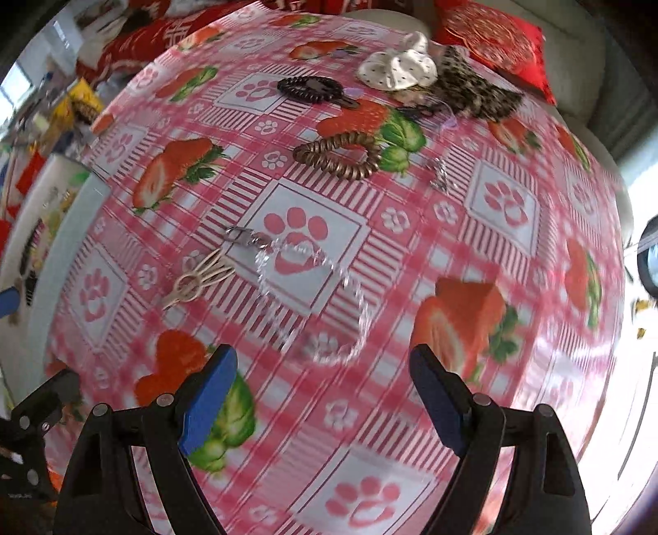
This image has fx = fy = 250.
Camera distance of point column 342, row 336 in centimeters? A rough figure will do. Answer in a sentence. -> It's roughly 14 centimetres from the lens.
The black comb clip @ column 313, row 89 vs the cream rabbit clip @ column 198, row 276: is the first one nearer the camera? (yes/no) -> no
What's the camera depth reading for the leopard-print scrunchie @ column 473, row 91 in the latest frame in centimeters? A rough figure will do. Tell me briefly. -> About 16 centimetres from the camera.
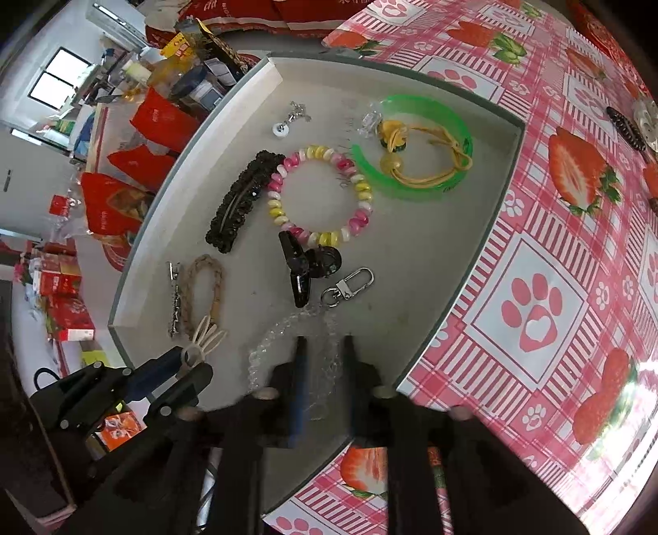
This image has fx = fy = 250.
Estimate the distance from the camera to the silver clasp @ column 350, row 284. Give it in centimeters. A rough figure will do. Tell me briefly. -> Close to 14 centimetres.
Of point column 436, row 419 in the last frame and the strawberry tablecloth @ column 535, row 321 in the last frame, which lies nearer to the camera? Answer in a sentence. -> Point column 436, row 419 in the last frame is closest.
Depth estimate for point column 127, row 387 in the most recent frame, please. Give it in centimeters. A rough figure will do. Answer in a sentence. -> That's 11 centimetres.
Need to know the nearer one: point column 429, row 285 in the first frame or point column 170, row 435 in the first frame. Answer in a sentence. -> Point column 170, row 435 in the first frame is closest.
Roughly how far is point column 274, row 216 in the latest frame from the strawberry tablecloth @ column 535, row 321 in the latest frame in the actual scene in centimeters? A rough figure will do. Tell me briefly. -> 17 centimetres or so.
